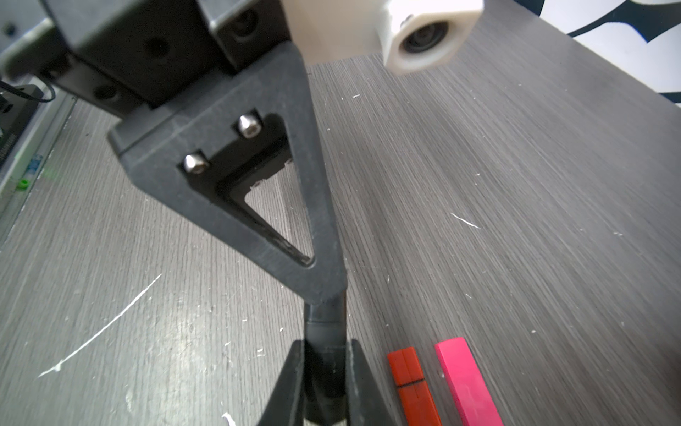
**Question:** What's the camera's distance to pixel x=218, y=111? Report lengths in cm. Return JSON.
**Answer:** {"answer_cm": 7.2}

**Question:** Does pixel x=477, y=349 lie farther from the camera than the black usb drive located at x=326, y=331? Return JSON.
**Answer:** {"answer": true}

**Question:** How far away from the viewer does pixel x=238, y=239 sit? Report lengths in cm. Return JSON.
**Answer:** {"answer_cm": 8.1}

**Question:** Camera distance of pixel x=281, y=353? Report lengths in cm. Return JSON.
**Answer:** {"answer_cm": 15.2}

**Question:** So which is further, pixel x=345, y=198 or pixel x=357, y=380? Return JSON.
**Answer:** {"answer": "pixel x=345, y=198"}

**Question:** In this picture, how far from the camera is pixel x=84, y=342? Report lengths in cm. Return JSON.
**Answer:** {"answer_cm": 15.6}

